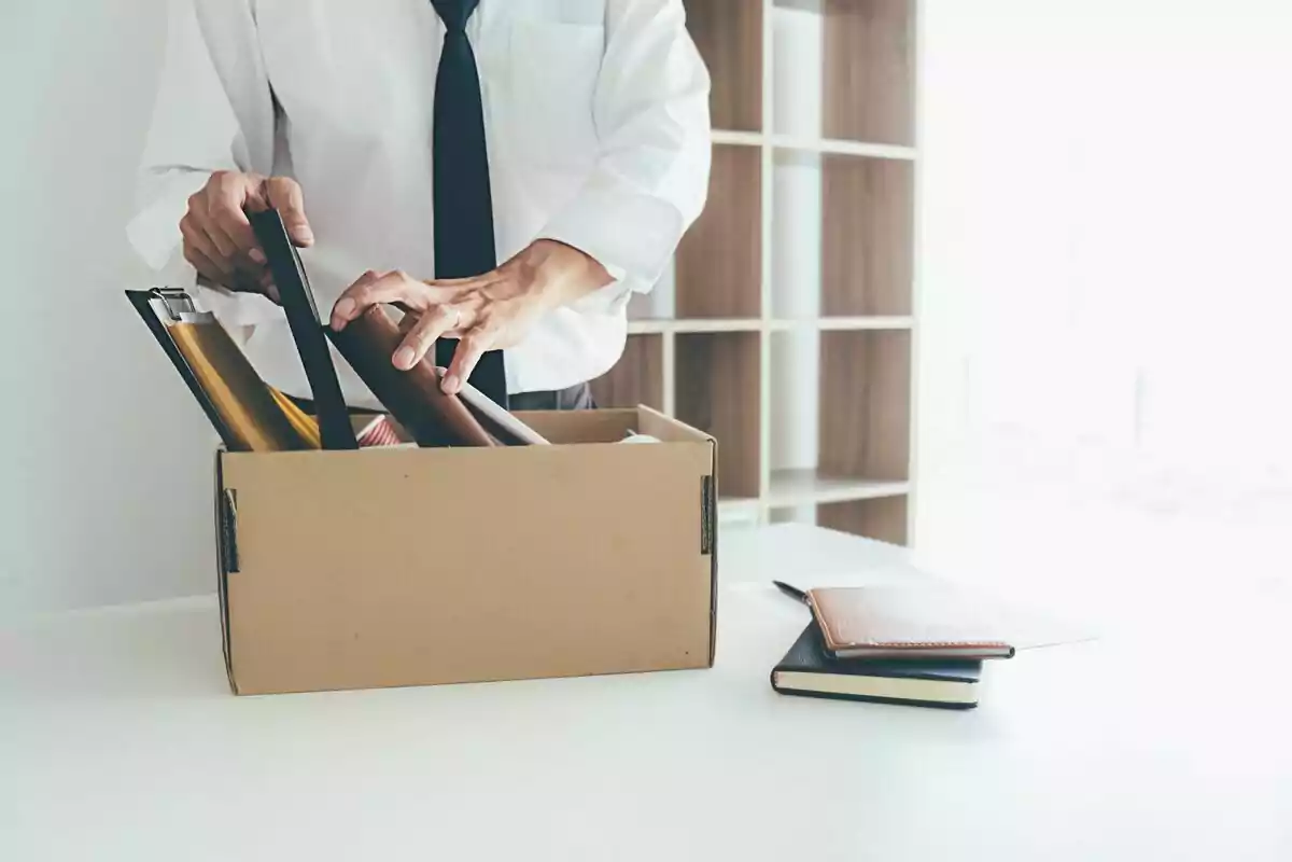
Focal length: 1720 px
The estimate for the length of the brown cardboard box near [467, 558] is 42 centimeters.
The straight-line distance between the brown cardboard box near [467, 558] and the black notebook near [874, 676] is 35 centimeters.
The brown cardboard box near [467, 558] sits 146 centimeters from the camera.
